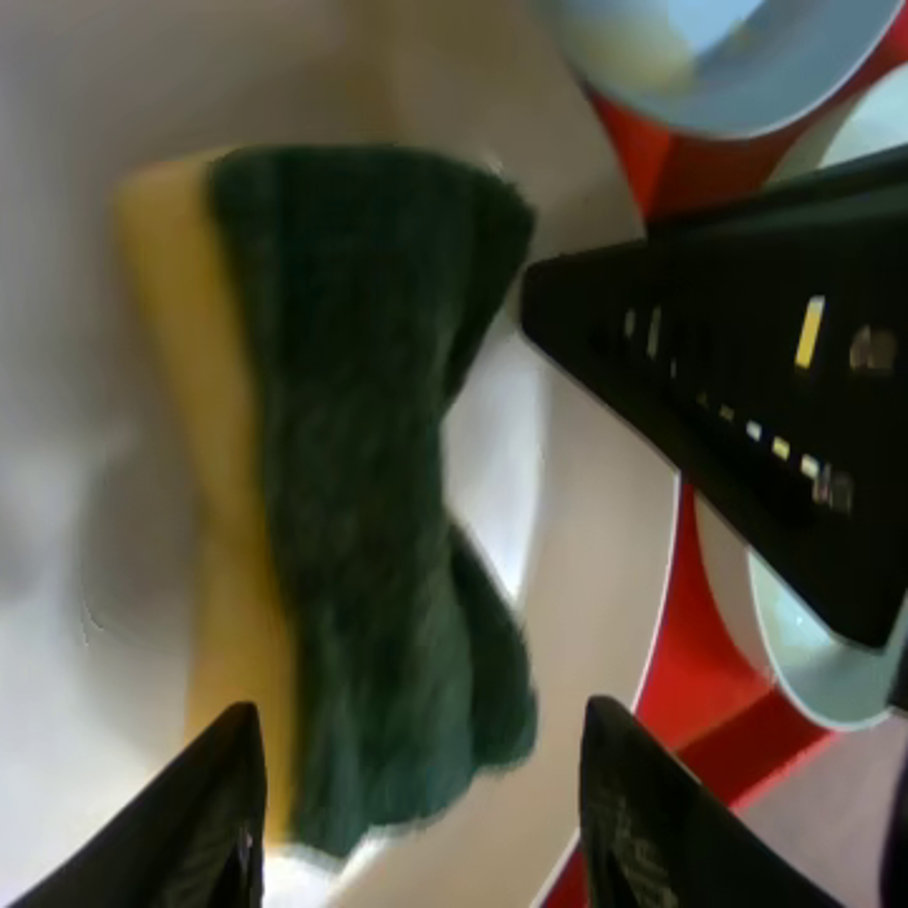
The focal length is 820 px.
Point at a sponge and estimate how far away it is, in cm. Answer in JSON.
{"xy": [329, 256], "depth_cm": 9.8}
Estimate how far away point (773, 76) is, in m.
0.187
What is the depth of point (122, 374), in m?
0.115
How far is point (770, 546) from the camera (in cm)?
12.8
